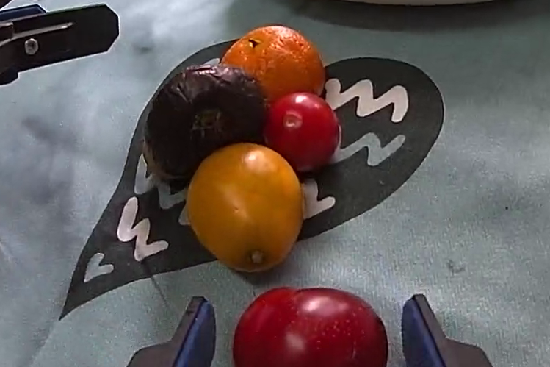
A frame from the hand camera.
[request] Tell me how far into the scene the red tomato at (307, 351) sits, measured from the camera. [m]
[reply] The depth is 0.096 meters.
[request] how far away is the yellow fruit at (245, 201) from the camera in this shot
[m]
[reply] The depth is 0.129 meters.
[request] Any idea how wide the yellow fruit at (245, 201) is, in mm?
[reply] It's about 37 millimeters across.
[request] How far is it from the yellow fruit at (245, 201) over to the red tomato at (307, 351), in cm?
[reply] Looks like 5.0 centimeters.
